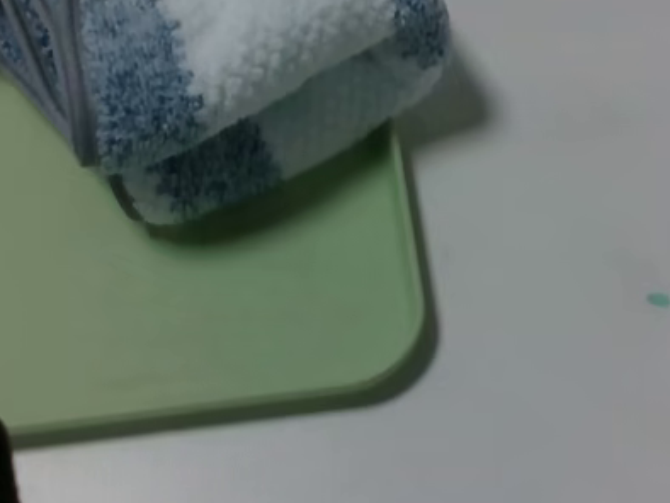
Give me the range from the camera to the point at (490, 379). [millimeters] 389 mm
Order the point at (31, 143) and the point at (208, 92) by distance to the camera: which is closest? The point at (208, 92)
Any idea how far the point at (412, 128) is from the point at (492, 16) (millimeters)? 78 mm
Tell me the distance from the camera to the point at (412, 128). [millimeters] 455 mm
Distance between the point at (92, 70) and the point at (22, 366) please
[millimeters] 116 mm
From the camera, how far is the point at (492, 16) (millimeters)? 488 mm
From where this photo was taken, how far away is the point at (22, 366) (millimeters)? 403 mm
